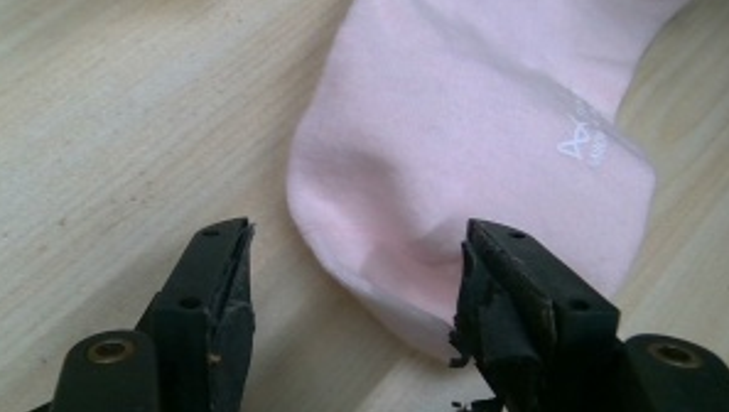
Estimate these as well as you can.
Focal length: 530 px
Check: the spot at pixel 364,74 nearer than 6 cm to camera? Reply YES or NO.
NO
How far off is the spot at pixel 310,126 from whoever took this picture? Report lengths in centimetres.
10.6 cm
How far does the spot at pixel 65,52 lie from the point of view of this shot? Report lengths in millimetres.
120 mm
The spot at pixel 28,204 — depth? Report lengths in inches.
4.2 in
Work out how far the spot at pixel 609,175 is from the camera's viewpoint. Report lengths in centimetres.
12.6 cm
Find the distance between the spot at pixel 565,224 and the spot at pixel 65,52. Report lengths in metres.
0.117 m
